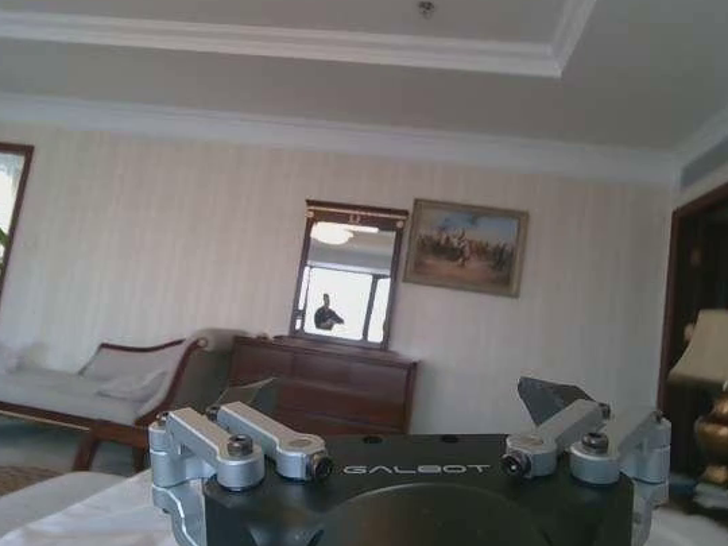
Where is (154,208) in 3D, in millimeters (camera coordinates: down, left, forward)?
(-499, 1609, 4081)

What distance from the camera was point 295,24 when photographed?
2897mm

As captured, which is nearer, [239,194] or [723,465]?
[723,465]

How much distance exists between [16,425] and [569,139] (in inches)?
170.04

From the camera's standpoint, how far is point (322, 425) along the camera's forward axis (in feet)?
10.61

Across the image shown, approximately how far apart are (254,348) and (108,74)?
6.909 feet

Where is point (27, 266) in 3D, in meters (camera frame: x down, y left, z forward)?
(-0.054, 2.626, 4.151)

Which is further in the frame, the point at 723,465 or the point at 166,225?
the point at 166,225

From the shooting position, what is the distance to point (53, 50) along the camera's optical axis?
3347 mm

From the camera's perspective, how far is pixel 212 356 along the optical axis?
3.35 metres

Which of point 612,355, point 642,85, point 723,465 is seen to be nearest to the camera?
point 723,465

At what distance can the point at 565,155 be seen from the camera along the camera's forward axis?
12.190ft

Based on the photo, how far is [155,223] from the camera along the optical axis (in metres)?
4.07

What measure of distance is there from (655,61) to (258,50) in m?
2.10

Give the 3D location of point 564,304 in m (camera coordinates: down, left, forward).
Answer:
(0.210, -1.364, 3.603)

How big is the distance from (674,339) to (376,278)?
1.98 metres

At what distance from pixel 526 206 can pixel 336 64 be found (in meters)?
1.65

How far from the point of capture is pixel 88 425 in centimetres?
311.6

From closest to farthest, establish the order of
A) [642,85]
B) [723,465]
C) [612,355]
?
[723,465], [642,85], [612,355]

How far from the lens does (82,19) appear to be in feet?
10.27

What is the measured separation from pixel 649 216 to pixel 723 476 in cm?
194.2

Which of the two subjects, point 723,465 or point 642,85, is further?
point 642,85

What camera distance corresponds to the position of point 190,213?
4.04m
